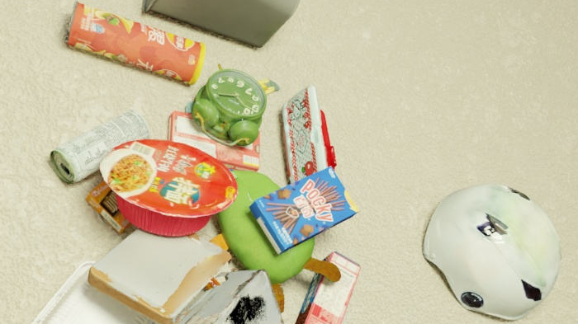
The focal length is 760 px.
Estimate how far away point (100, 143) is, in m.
1.095
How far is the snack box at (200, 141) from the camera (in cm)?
122.8
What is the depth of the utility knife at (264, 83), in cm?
129.0
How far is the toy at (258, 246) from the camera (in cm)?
116.1
